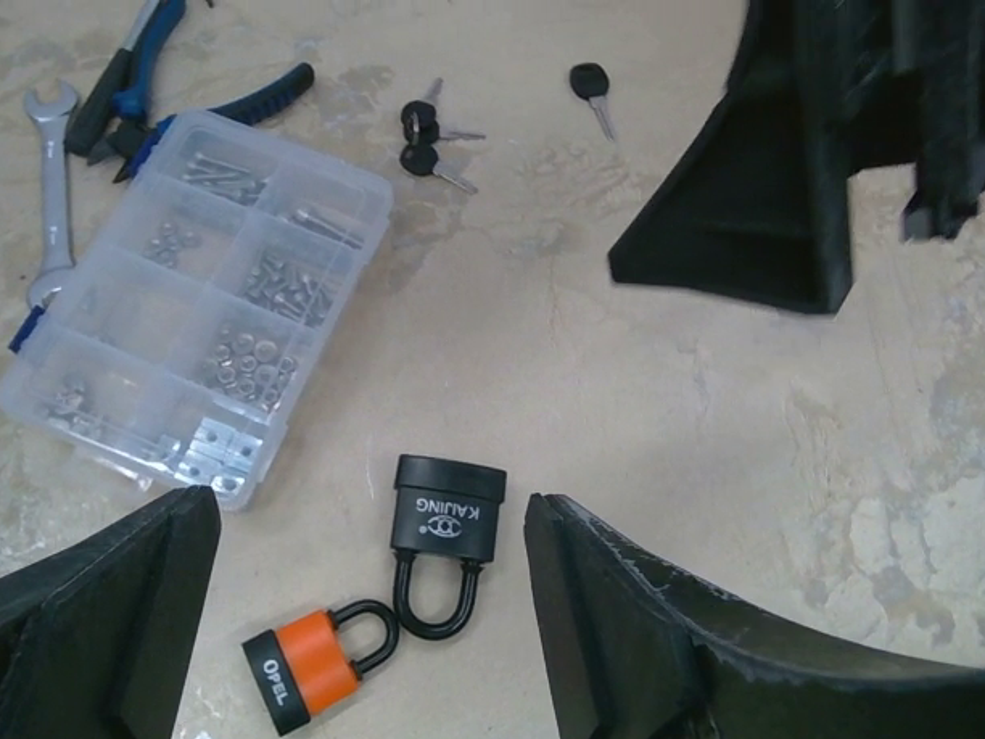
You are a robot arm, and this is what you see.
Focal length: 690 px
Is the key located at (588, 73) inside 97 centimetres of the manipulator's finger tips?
Yes.
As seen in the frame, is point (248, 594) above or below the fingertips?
Point (248, 594) appears below the fingertips in the frame.
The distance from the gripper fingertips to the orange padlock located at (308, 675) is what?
Right now, the orange padlock located at (308, 675) is 20.3 centimetres from the gripper tips.
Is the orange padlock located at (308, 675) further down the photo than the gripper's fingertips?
Yes.
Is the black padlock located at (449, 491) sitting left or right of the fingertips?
Relative to the end effector, the black padlock located at (449, 491) falls on the right.
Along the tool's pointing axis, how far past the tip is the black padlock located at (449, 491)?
Counting only the direction the gripper points, the black padlock located at (449, 491) is ahead of the jaw tips by 11.3 centimetres.
